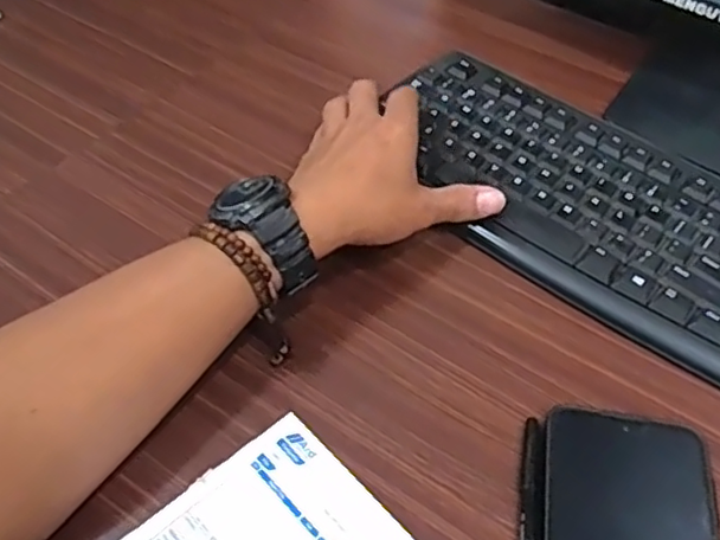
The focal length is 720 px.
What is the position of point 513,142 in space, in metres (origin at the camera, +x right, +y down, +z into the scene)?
(0.108, -0.090, 0.506)

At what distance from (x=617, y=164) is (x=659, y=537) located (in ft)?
0.840

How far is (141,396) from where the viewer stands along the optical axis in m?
0.342

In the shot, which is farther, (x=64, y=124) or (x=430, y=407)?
(x=64, y=124)

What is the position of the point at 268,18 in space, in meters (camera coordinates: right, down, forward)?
(-0.084, -0.229, 0.655)

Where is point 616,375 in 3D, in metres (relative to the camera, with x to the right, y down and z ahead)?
(0.144, 0.059, 0.406)

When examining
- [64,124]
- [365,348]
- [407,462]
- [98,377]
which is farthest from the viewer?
[64,124]

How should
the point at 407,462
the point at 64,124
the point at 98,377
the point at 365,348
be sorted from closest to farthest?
the point at 98,377 → the point at 407,462 → the point at 365,348 → the point at 64,124

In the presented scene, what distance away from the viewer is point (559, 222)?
1.501 ft

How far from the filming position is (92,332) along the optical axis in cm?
33.6

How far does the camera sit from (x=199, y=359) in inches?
14.18

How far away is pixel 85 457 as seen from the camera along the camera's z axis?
1.083 feet

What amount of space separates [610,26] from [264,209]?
0.490 metres

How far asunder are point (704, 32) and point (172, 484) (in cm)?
55.2

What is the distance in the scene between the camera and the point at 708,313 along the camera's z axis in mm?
411

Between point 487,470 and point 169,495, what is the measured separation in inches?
6.17

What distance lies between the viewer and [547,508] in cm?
34.5

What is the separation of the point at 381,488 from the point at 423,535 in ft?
0.099

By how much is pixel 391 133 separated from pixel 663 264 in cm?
18.3

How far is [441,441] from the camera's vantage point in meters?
0.377

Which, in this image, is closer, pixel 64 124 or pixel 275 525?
pixel 275 525

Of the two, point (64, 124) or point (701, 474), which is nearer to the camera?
point (701, 474)

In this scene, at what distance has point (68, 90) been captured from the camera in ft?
1.814
